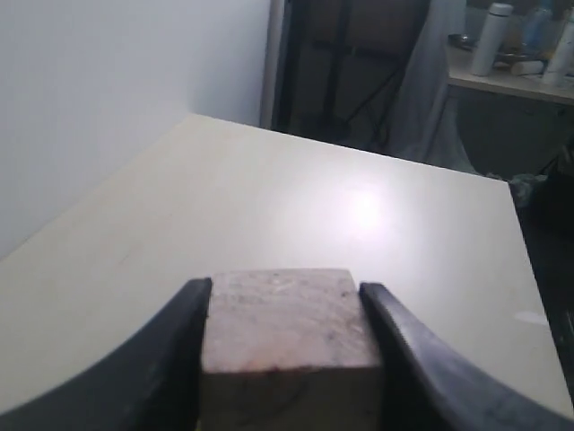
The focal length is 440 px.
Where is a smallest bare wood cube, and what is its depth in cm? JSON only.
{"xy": [291, 363], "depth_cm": 8.0}
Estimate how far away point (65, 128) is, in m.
0.616
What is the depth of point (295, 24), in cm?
186.5
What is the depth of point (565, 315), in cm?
161.3
